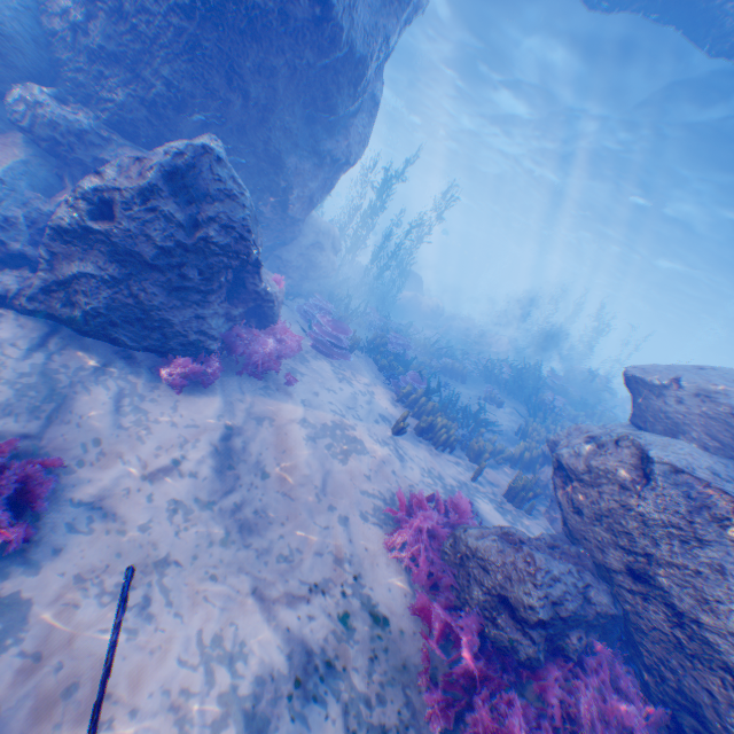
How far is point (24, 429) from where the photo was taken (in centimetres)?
486

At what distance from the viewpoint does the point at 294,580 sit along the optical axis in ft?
15.8

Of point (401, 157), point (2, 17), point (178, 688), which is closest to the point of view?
point (178, 688)

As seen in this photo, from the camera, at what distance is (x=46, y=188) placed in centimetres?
698

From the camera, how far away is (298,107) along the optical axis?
821cm

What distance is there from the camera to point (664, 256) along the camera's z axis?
26938 mm

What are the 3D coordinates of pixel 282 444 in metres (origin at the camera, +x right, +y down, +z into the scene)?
(-1.53, 1.40, 6.66)

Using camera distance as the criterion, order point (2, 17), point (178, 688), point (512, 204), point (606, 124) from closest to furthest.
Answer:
point (178, 688), point (2, 17), point (606, 124), point (512, 204)

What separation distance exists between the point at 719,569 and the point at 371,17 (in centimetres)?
1054

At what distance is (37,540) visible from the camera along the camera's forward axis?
391 cm

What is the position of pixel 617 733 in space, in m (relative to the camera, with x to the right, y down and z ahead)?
(2.93, 4.29, 4.29)

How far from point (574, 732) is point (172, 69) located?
11.6 meters

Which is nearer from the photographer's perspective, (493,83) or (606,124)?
(606,124)

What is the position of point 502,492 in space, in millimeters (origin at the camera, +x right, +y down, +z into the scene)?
(3243, 2997, 8758)

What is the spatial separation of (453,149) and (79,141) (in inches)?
1245

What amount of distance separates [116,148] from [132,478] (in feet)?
21.3

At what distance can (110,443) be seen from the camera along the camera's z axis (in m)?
5.30

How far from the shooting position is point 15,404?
5.06m

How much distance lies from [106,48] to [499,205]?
4103 cm

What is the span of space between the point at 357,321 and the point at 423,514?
1119 cm

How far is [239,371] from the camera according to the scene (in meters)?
7.36

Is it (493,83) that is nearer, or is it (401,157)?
(493,83)

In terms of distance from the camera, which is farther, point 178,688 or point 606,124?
point 606,124
